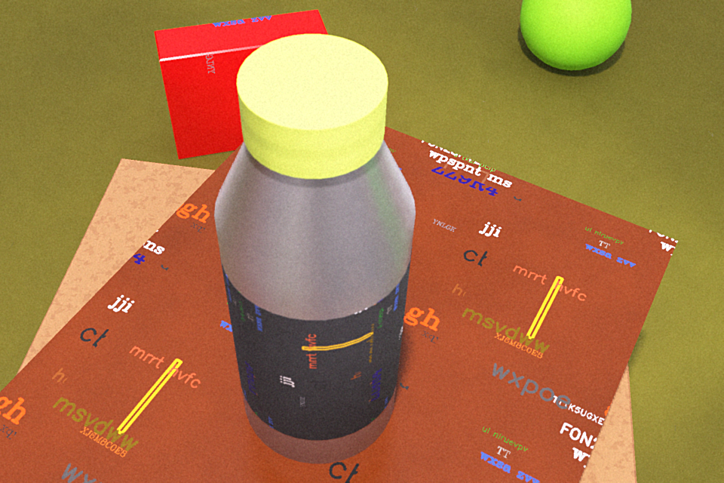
Estimate the true distance between point [211, 19] and the bottle @ [315, 247]. (Unit: centimeters) Roughly is fine.
43 cm
Where along the depth axis is the bottle @ [315, 247], counting from the camera (centimeters)? Roughly is fine.
17 cm
Roughly how much farther back than point [185, 481] is point [145, 164] (centimeters)? Roughly is fine.
11 cm
Is point [440, 463] or is point [211, 19] the farther one from the camera?
Point [211, 19]
Camera distance of point [495, 349] (centimeters)? Roughly is fine.
27 cm
